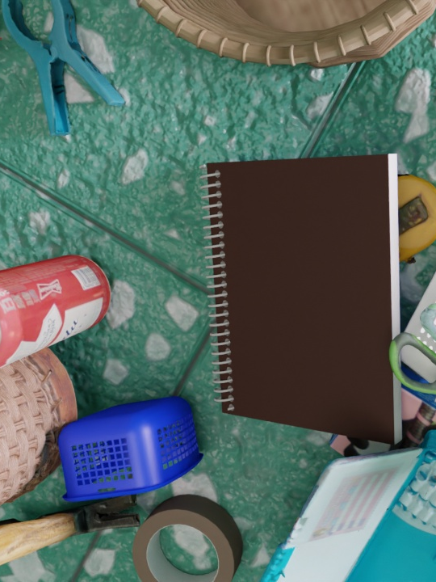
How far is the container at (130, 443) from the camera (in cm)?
60.8
